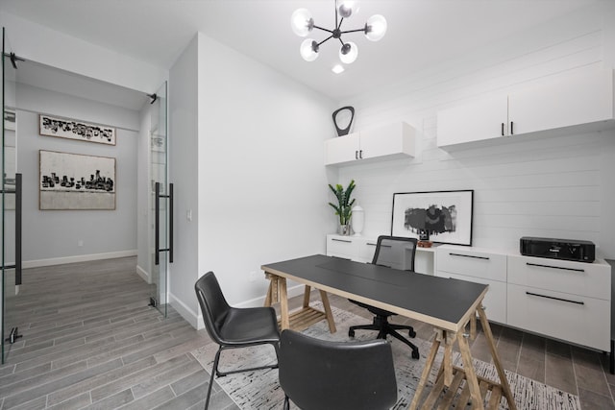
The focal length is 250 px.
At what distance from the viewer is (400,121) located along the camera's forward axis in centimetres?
358

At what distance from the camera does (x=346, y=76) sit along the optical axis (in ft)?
11.8

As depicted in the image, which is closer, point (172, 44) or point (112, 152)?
point (172, 44)

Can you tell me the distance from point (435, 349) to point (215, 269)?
2.24 m

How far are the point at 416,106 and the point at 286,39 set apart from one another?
194 cm

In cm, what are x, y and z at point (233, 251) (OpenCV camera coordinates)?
(-87, 55, 298)

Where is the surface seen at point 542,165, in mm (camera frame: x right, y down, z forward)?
(2426, -407, 2594)

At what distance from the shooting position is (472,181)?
3037 mm

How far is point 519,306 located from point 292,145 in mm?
3137

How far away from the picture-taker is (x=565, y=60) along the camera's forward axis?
8.07ft

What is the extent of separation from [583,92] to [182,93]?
13.1 feet

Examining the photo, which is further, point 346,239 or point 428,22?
point 346,239

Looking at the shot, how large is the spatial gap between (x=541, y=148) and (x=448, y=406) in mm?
2628

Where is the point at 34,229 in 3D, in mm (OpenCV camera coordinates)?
(-5540, 506, 5090)

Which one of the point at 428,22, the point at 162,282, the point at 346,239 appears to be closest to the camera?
the point at 428,22

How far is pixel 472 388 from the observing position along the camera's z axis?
4.33ft

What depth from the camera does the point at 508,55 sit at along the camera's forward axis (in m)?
2.77

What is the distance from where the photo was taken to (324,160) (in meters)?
4.13

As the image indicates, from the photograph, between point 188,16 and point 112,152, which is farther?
point 112,152

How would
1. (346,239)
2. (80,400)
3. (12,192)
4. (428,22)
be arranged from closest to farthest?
(80,400), (12,192), (428,22), (346,239)

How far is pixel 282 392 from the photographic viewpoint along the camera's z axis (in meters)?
1.80

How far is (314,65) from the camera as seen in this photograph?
3340 millimetres

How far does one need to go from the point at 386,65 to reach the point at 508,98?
1.49 metres
